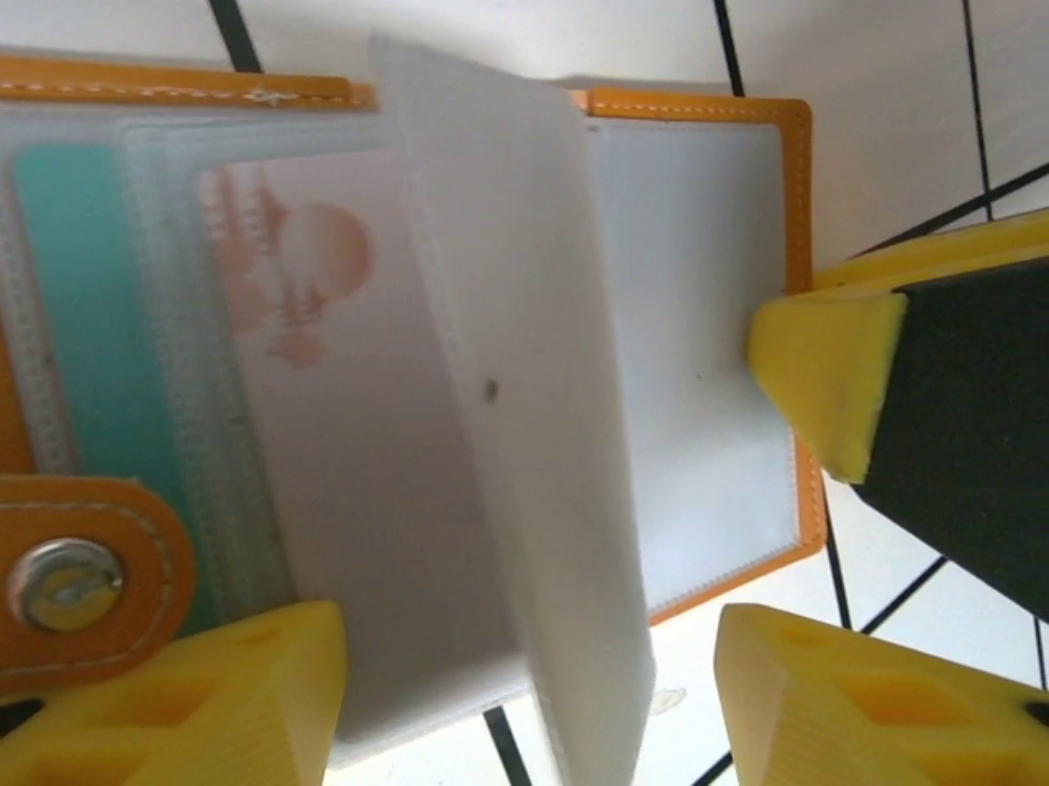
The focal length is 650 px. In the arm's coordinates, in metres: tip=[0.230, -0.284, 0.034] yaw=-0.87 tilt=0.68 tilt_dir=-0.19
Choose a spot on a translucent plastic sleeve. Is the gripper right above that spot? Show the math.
Translucent plastic sleeve: at (508, 328)
Spot straight below the gripper: (483, 601)
Error right in the image ≈ 0.003 m
Error up in the image ≈ 0.044 m
Image right, in the arm's axes = (cos(yaw), sin(yaw)) = (cos(-0.87), sin(-0.87)) = (0.645, -0.764)
Image up, in the arm's axes = (-sin(yaw), cos(yaw)) = (0.764, 0.645)
Move = error right * image right + error up * image up = 0.003 * (0.645, -0.764) + 0.044 * (0.764, 0.645) = (0.036, 0.026) m
Goal = tip + move = (0.230, -0.284) + (0.036, 0.026) = (0.266, -0.258) m
Distance to move = sqrt(0.036^2 + 0.026^2) = 0.044 m
Lined up (within 0.02 m)? 0.044 >= 0.02, so no
